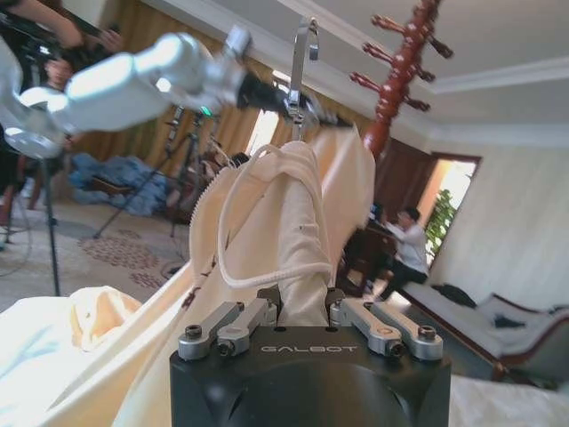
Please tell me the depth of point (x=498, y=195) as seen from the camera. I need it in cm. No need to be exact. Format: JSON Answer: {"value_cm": 406}
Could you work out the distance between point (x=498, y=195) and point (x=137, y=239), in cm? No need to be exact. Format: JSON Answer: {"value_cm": 397}
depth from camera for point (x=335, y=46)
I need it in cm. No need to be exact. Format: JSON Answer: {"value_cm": 395}
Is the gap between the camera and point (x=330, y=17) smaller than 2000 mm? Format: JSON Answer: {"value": false}
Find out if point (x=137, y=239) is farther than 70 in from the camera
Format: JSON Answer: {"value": true}
